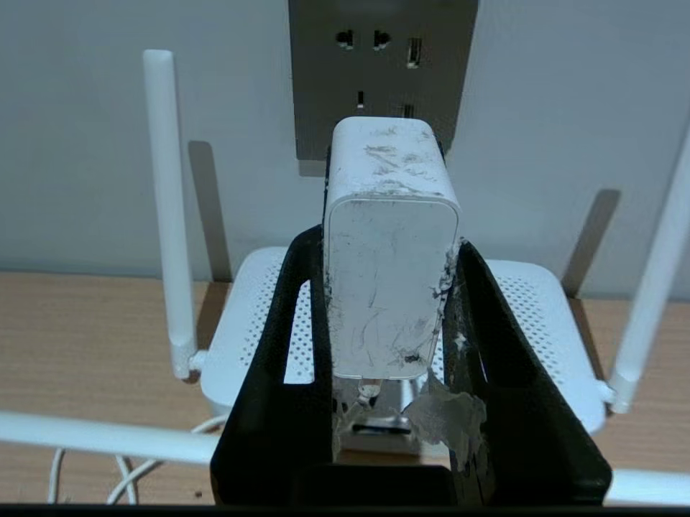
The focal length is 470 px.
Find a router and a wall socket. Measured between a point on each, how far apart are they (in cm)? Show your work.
Router: pixel (527, 301), depth ≈ 28.4 cm
Wall socket: pixel (384, 65), depth ≈ 23.6 cm
Difference across the image ≈ 15.5 cm
Depth difference = 28.4 - 23.6 = 4.8 cm
Total distance = sqrt(difference across the image^2 + depth difference^2) = sqrt(15.5^2 + 4.8^2) = 16.2 cm
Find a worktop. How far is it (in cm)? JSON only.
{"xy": [24, 324], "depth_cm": 32.4}
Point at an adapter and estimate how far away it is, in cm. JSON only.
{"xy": [386, 259], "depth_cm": 10.4}
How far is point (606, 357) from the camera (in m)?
0.300
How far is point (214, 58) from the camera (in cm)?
25.4
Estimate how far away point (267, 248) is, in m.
0.320
